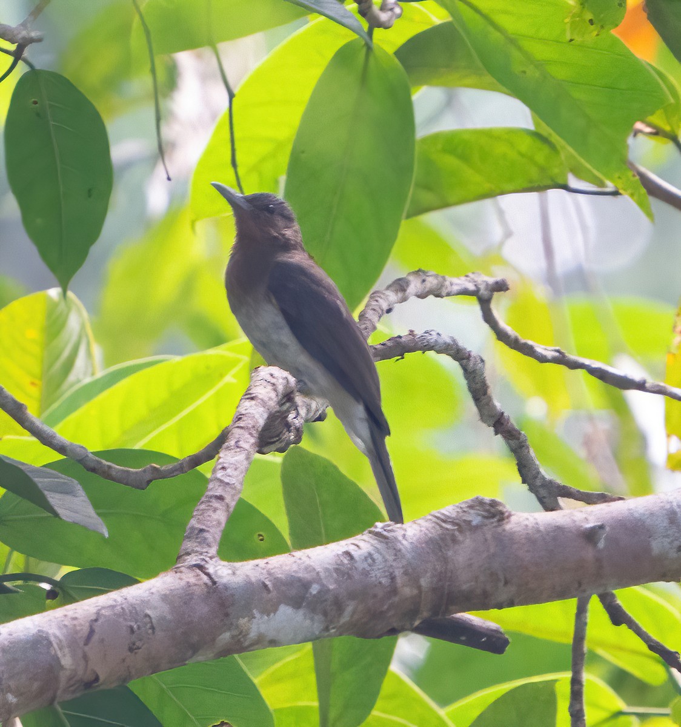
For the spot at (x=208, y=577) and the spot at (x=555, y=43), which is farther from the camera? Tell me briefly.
The spot at (x=555, y=43) is the farther one.
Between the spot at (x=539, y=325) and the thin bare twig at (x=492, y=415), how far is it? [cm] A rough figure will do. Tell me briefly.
Roughly 19 cm.
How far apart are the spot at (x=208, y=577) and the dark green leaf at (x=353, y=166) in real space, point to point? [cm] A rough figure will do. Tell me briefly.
That's roughly 30 cm.
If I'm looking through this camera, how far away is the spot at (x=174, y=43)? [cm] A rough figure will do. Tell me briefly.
The camera is 69 cm from the spot at (x=174, y=43).
